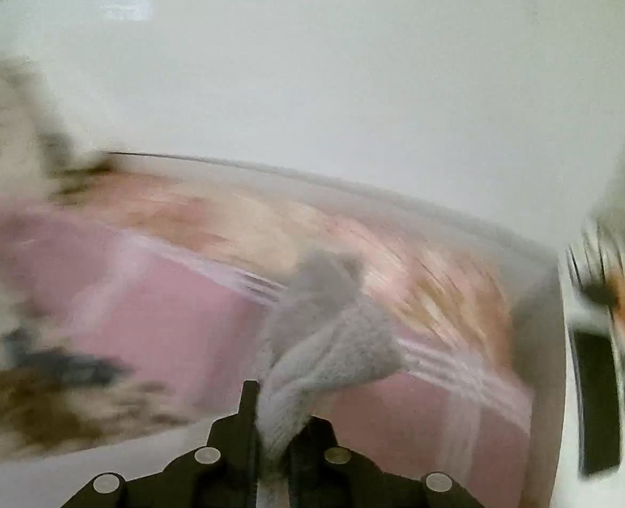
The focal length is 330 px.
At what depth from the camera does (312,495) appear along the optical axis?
5.8 centimetres

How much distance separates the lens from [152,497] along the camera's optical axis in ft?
0.164

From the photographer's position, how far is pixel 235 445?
70 millimetres

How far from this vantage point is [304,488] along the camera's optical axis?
0.196 ft

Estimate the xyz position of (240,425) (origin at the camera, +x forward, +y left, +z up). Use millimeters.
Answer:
(77, 19, -45)

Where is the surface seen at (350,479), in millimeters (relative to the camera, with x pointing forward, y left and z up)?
(58, -10, -48)

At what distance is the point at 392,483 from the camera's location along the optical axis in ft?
0.198

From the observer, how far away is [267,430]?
76 mm

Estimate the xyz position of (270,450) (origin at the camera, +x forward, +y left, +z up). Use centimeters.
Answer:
(7.3, 1.0, -5.0)

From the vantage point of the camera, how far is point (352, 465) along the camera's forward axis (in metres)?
0.064

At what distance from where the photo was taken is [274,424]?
7.6 cm

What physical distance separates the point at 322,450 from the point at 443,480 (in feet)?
0.104

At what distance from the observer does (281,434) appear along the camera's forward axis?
7.5 centimetres
